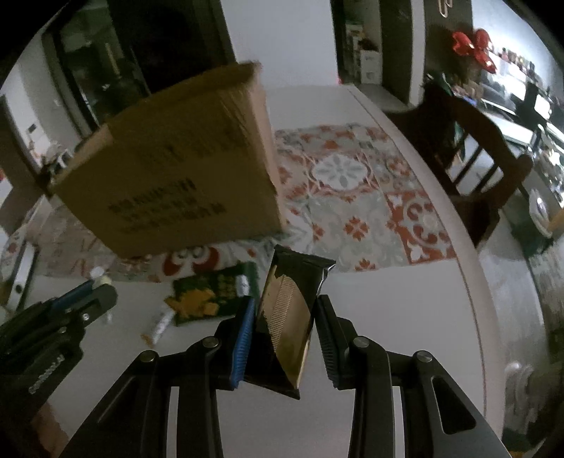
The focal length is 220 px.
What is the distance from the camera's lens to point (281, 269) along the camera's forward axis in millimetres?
131

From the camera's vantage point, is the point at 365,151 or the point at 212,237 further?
the point at 365,151

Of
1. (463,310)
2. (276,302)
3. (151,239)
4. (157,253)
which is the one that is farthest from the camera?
(157,253)

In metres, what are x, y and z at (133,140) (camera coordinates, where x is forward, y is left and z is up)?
(0.110, 0.105, 0.071)

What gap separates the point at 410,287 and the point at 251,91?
0.196 meters

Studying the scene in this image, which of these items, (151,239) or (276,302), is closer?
(276,302)

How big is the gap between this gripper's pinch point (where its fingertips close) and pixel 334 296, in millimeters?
64

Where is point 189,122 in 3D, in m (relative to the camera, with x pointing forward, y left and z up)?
(0.111, 0.060, 0.075)

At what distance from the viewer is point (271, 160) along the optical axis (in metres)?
0.173

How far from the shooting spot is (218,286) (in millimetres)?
187

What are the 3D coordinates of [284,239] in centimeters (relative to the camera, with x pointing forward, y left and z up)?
(21.8, 0.1, 0.4)

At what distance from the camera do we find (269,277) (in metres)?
0.129

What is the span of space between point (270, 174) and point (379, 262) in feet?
0.407

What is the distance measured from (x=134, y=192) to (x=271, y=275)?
0.446 ft

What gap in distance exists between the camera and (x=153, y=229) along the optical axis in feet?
0.629

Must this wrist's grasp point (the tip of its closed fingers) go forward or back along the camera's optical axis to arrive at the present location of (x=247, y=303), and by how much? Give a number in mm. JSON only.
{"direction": "back", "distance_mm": 21}

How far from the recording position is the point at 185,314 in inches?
6.99

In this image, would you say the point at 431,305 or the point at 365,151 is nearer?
the point at 431,305

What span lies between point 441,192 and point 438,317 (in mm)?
162

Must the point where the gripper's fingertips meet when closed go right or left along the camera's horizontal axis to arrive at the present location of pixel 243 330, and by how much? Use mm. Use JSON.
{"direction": "left", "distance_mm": 20}

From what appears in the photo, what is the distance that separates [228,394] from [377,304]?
0.145 m

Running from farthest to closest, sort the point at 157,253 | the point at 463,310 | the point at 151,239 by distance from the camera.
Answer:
the point at 157,253 > the point at 151,239 > the point at 463,310

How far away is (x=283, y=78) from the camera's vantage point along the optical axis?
3.430 ft

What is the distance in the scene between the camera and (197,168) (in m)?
0.142

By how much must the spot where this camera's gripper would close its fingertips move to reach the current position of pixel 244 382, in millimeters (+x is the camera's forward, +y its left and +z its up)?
(17, 34, -75)

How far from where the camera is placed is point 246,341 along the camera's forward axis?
0.302 feet

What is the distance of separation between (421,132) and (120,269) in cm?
70.4
